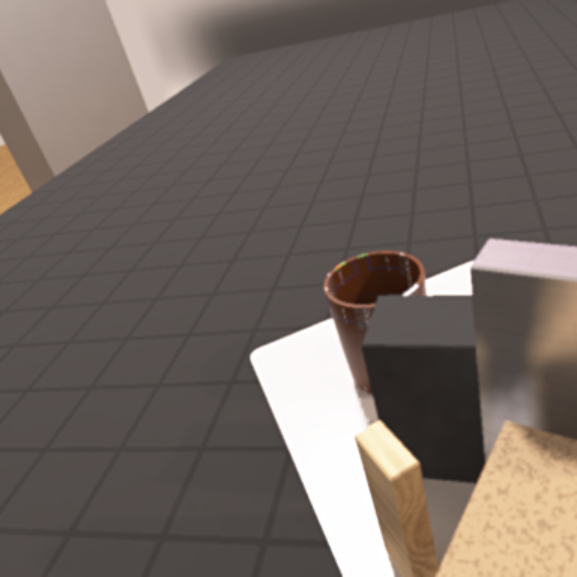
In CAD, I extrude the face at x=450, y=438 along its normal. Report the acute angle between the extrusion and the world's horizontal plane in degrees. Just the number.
0
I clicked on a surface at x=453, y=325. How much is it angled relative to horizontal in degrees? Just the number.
0
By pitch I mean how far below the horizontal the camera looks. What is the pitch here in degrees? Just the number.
31
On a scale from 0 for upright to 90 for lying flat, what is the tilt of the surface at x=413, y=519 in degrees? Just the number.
0
